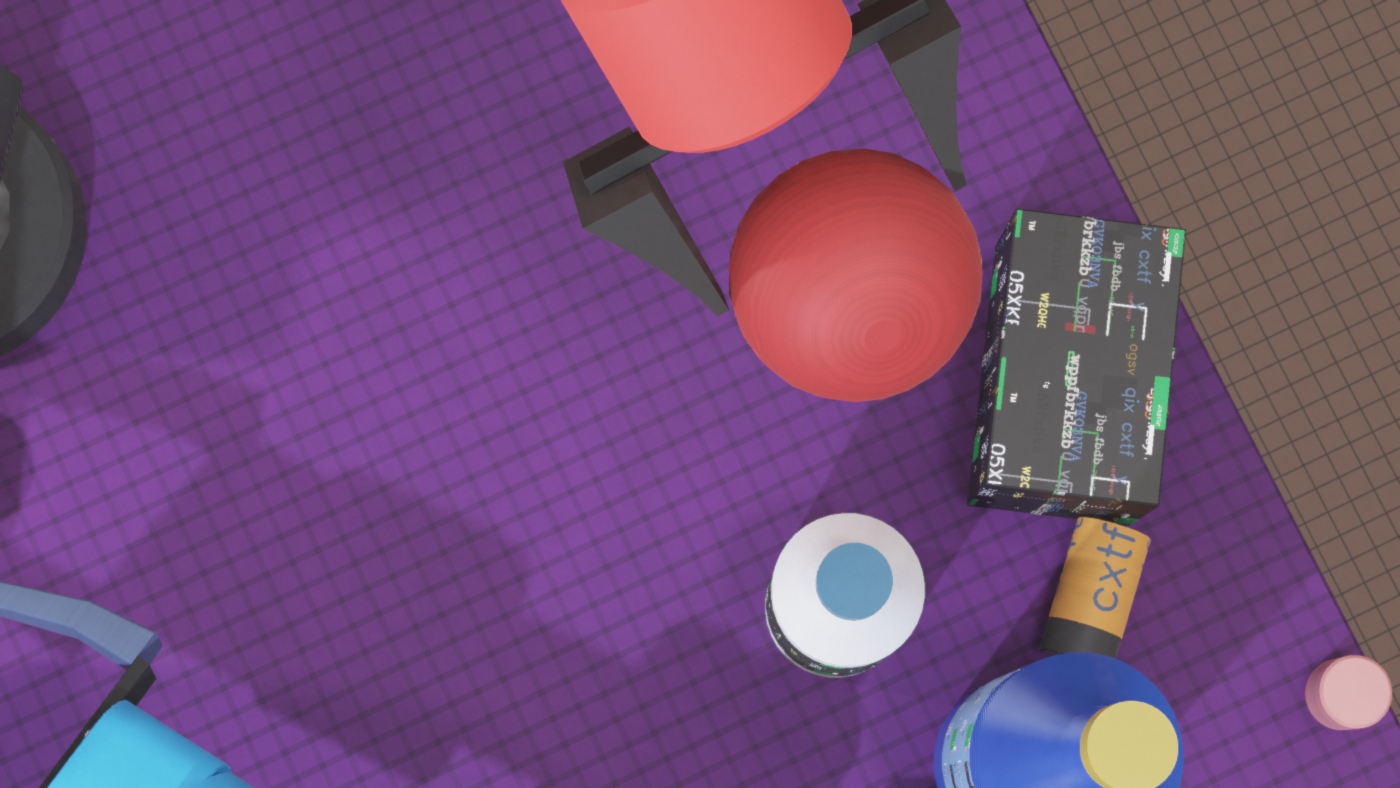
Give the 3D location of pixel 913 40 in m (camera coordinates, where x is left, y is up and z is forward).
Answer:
(-0.065, 0.108, 0.818)

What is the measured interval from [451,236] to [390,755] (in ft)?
0.769

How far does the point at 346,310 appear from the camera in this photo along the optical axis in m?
1.212

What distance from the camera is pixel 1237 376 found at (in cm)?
207.7

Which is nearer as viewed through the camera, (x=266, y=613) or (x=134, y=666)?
(x=134, y=666)

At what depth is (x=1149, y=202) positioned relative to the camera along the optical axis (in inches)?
82.61

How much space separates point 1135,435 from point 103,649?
0.431 metres

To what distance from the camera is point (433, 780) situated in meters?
1.180

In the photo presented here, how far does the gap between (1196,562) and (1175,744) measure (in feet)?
1.052

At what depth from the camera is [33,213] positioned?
1182 mm

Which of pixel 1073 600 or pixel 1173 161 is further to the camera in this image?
pixel 1173 161

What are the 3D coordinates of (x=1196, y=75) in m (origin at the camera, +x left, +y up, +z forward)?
(-0.391, 0.251, 2.114)

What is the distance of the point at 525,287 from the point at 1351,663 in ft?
1.311

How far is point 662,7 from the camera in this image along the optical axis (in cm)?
77.4

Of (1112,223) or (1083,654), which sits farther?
(1112,223)

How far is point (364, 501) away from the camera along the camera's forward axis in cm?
119.8

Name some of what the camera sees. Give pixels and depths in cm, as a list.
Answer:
- bottle (1062,730): 94.8 cm
- cylinder (1348,693): 115.8 cm

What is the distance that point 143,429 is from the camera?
1203 millimetres
